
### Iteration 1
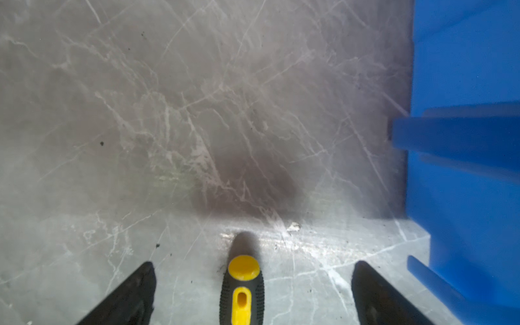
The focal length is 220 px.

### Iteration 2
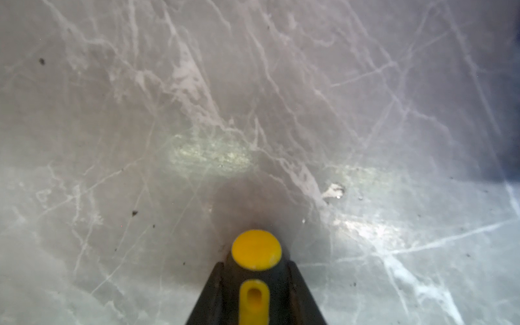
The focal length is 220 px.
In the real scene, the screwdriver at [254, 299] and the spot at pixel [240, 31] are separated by 8.5 cm, point to point.
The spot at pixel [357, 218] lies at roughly 9.1 cm from the camera.
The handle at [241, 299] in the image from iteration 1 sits 12.2 cm from the camera.
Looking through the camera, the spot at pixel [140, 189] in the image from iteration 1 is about 13.3 cm away.
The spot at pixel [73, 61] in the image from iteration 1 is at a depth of 12.0 cm.
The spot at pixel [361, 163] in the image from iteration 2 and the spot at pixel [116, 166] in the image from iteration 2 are 10.0 cm apart.
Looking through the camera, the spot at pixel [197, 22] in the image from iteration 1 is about 11.7 cm away.
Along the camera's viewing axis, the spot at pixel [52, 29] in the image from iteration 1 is 11.6 cm out.
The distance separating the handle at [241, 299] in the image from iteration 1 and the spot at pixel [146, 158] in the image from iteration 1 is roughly 9.2 cm.
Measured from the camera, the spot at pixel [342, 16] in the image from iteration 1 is 11.8 cm away.
